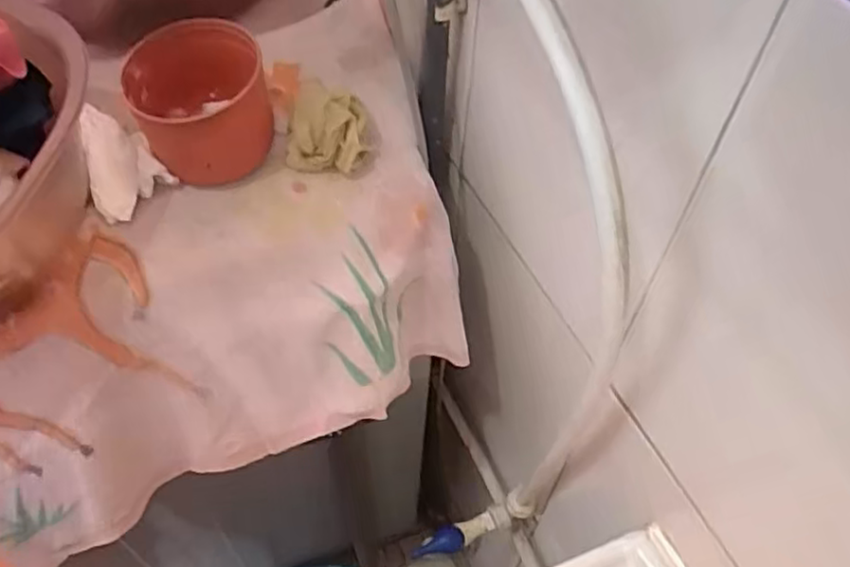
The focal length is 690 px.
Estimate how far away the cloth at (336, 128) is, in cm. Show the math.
Edges: (318, 81), (318, 173)
Actual span: about 7.3 cm
Span in the image = 173 - 81 = 92 px
Depth = focal length * actual span / span in the image = 690 * 7.3 / 92 = 54.8 cm
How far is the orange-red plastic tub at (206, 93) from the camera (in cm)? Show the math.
Edges: (197, 18), (197, 186)
Actual span: about 13.0 cm
Span in the image = 186 - 18 = 168 px
Depth = focal length * actual span / span in the image = 690 * 13.0 / 168 = 53.4 cm
